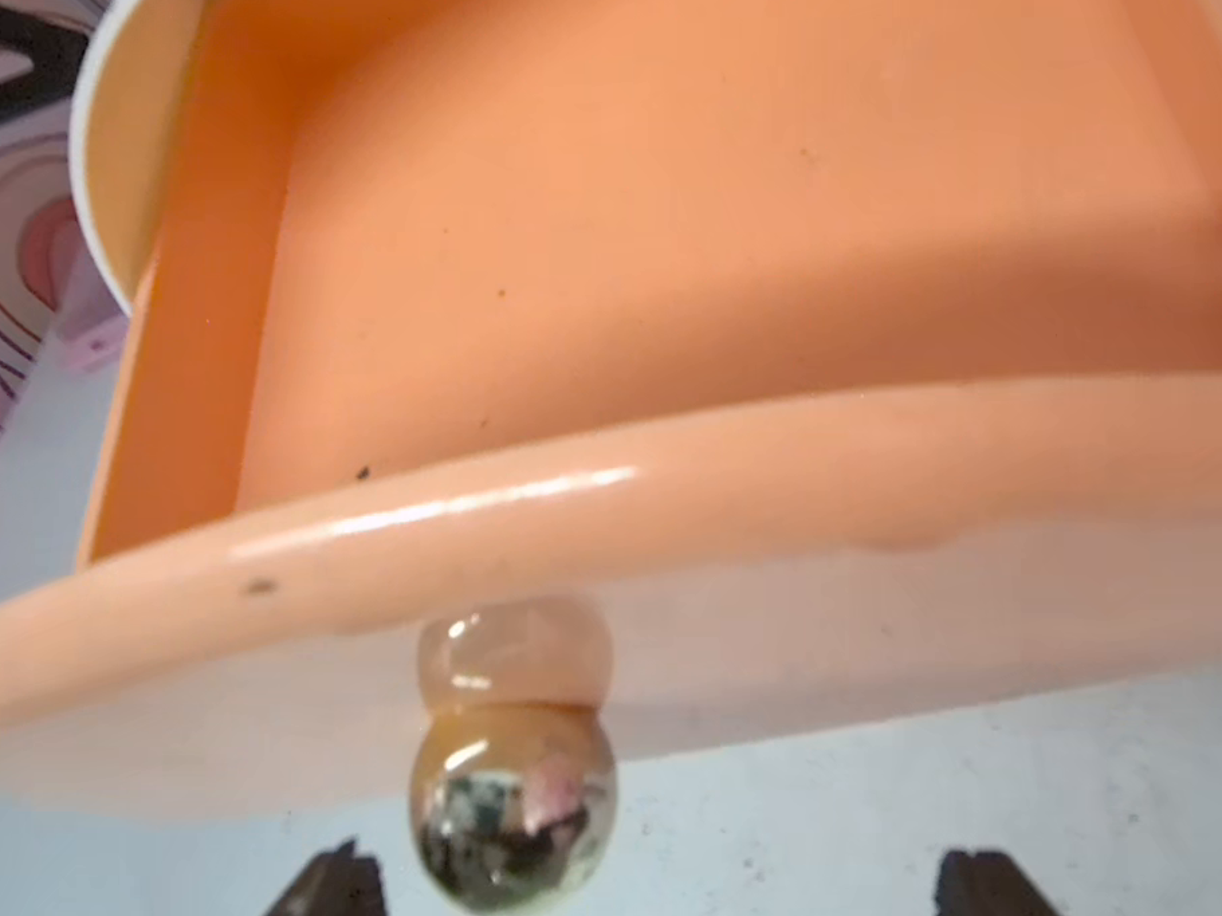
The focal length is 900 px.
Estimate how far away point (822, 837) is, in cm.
28.0
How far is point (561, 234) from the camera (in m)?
0.164
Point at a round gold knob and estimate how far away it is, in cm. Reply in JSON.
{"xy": [510, 791], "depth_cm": 9.5}
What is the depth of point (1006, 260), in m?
0.126
